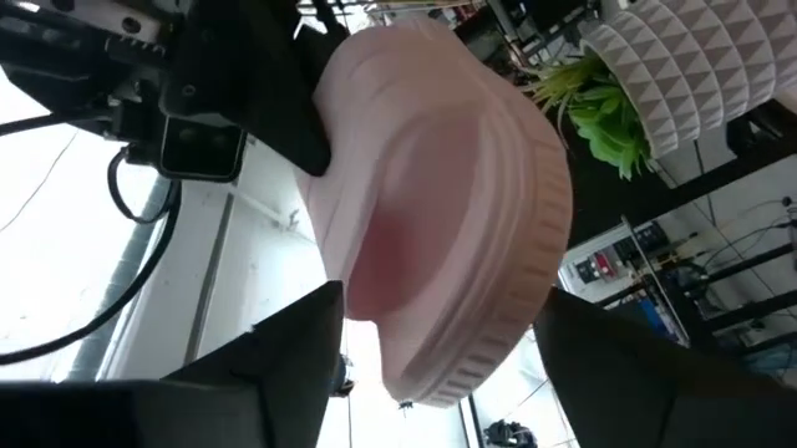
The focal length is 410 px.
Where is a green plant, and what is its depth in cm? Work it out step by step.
Pixel: (577, 86)
Edges: (556, 66), (639, 167)
Size in pixels = √((639 - 556)² + (167 - 66)²) = 131 px
Physical size ≈ 12.4 cm
Depth = focal length × physical size / size in pixels = 410 × 12.4 / 131 = 38.8 cm
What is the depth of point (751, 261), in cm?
268.5
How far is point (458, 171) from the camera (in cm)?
11.1
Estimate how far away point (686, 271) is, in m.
2.581
